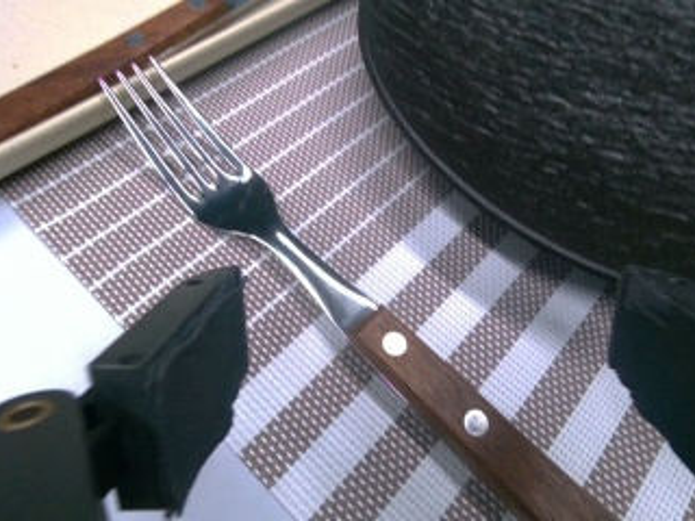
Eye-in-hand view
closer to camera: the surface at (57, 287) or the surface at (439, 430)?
surface at (439, 430)
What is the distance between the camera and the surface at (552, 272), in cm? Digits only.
14
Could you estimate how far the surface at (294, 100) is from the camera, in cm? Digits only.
17
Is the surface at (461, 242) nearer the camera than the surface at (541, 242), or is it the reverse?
surface at (541, 242)
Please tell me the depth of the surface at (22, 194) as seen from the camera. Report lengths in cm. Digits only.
15
